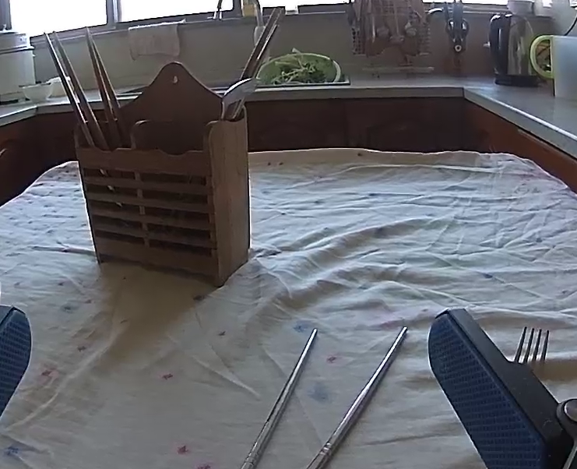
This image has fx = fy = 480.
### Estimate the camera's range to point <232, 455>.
Its depth is about 9.2in.

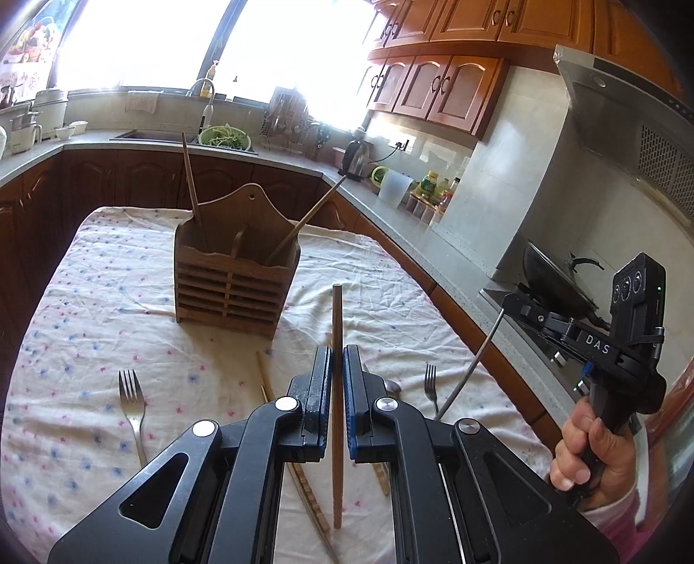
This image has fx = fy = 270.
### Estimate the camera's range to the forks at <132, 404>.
Its depth is about 7.9in.

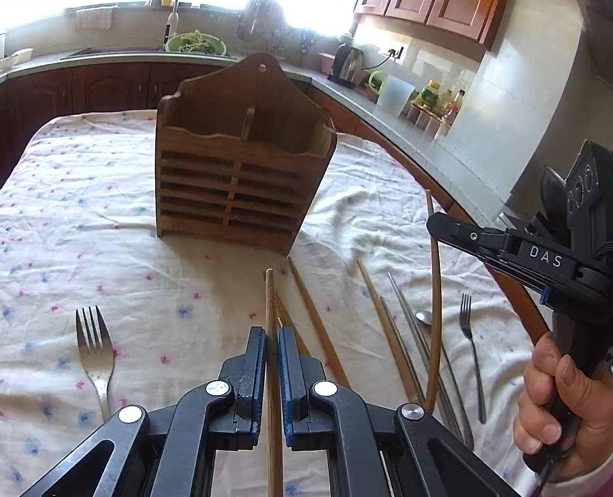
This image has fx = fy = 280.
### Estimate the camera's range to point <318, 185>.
Its depth is about 9.8in.

